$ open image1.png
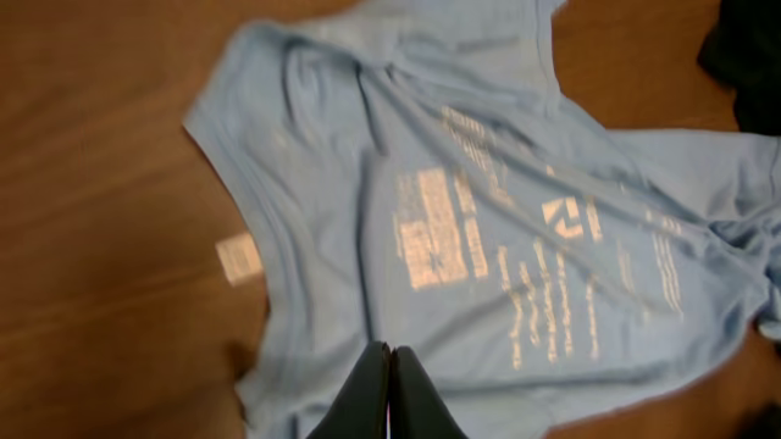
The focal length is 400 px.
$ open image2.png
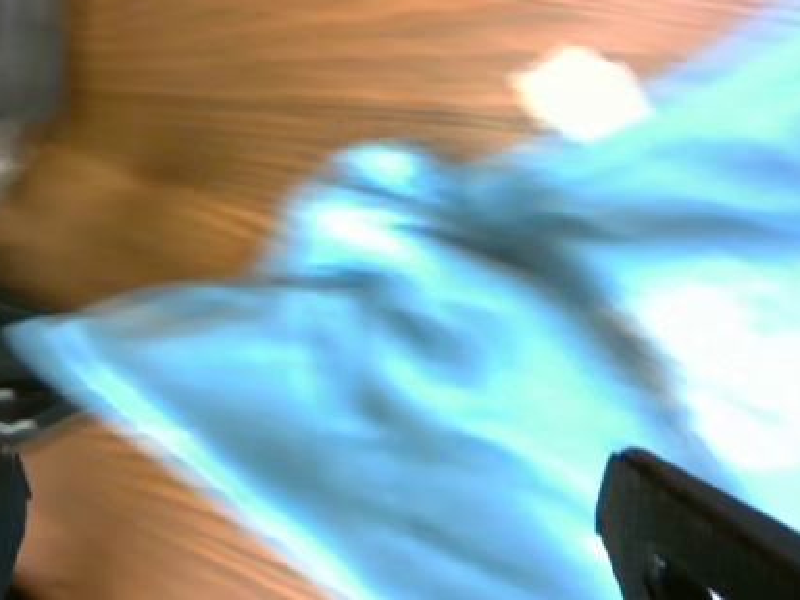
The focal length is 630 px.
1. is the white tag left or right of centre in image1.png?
Left
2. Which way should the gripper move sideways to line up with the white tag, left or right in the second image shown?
Right
